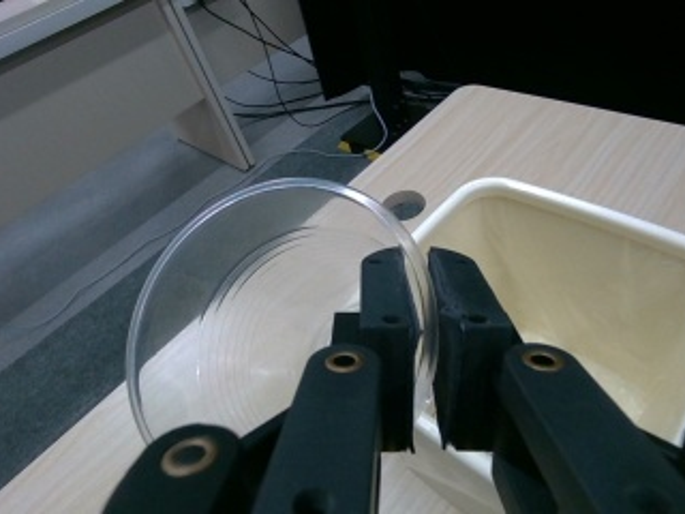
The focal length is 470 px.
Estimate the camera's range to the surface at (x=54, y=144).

1.406 meters

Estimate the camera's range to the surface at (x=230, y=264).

0.164 meters

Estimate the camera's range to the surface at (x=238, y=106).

2.215 meters

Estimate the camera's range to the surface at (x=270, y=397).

0.163 meters

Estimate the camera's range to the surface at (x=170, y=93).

1.572 meters

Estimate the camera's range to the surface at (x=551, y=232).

0.275 meters

